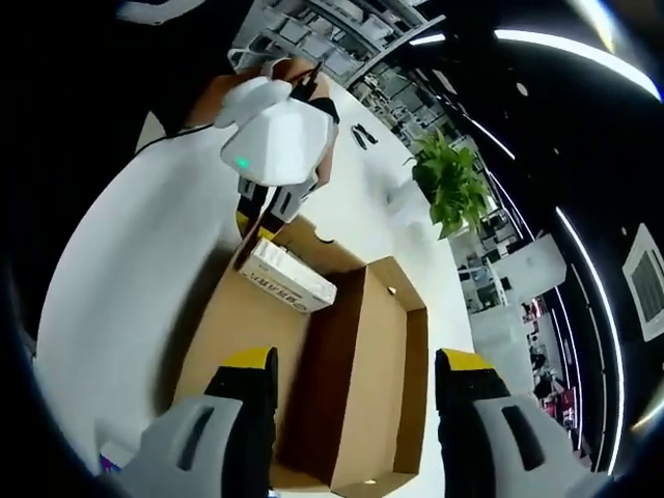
**Question:** Give the depth of the surface at (188, 186) relative to the camera.
**Answer:** around 251 millimeters

**Question:** Which lies at the greater depth: the surface at (176, 176) or the surface at (416, 79)?
**Answer:** the surface at (416, 79)

**Question:** Does the camera see the surface at (418, 268) at a greater distance than the surface at (317, 306)?
**Answer:** yes

**Question:** How far does the camera sit from the surface at (329, 151)?
**Answer:** around 207 millimeters

